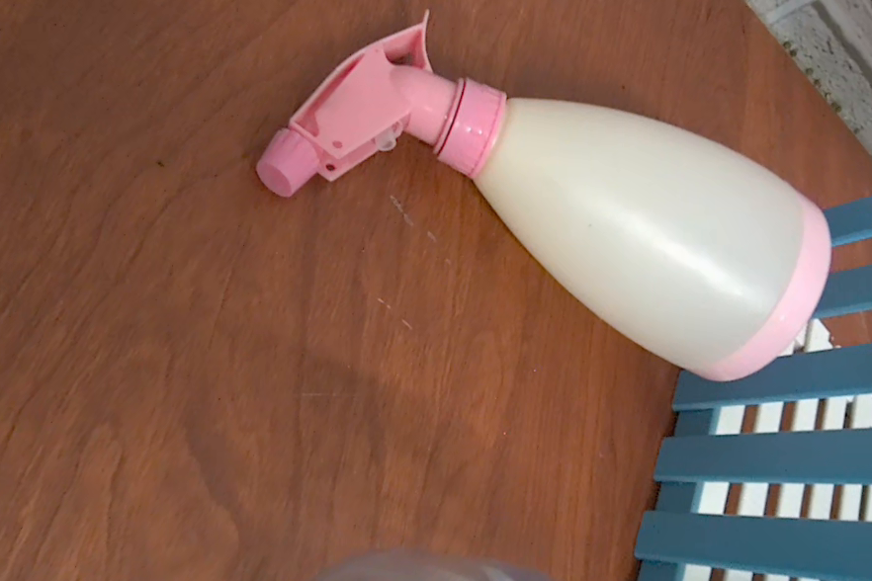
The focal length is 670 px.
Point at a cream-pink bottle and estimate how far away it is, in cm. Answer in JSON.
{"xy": [656, 222], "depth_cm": 24.4}
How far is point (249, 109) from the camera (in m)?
0.221
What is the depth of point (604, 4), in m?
0.343
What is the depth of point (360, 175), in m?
0.243
